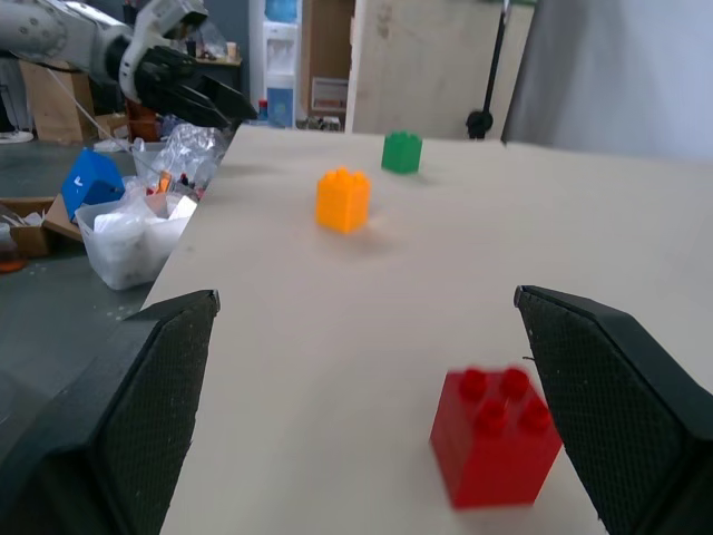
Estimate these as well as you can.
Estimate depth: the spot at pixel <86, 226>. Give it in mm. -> 1229 millimeters
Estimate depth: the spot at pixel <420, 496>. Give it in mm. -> 162 millimeters
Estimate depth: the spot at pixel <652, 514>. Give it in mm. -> 61 millimeters
